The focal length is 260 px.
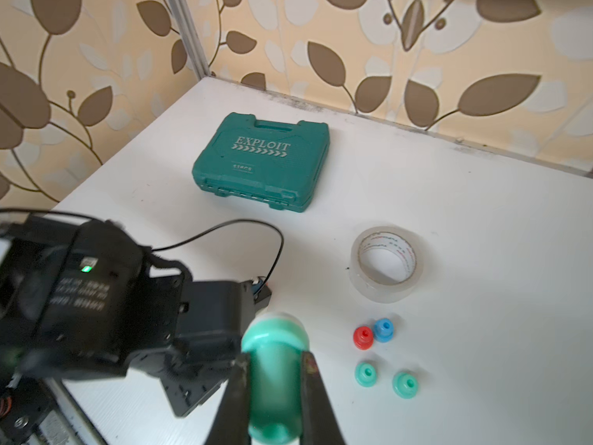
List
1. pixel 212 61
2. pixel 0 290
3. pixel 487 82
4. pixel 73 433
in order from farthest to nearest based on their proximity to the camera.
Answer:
pixel 212 61 > pixel 487 82 > pixel 73 433 > pixel 0 290

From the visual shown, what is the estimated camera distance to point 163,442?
0.324m

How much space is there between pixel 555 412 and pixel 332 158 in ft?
1.507

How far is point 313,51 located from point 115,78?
49.6 cm

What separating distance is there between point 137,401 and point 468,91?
2.360ft

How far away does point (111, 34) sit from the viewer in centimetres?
58.3

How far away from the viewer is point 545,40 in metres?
0.417

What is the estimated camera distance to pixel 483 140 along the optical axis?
55.4 cm

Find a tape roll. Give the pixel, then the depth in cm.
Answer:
(386, 268), 42.0 cm

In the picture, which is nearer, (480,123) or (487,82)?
(487,82)

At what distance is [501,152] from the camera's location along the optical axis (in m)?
0.532

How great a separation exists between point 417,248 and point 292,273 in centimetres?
19.0

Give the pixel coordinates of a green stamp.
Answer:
[275, 340]

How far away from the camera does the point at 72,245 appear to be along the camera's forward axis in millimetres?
151

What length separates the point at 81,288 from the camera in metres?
0.142

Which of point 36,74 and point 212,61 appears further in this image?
point 212,61

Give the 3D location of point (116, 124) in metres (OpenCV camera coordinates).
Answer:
(-0.486, -0.247, 0.665)

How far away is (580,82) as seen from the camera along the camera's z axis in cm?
43.7

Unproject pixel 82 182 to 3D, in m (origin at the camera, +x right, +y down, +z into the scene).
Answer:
(-0.565, -0.099, 0.640)
